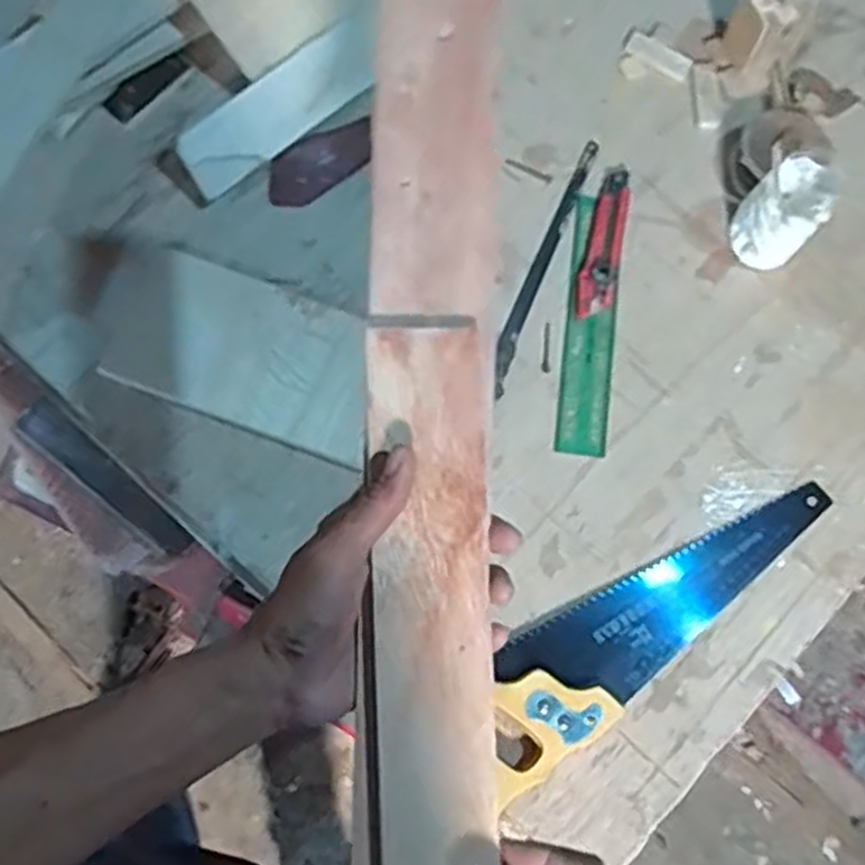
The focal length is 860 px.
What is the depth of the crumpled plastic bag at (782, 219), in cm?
78.0
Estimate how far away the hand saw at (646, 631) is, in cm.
73.2
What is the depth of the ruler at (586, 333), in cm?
79.3
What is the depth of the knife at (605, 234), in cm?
80.3
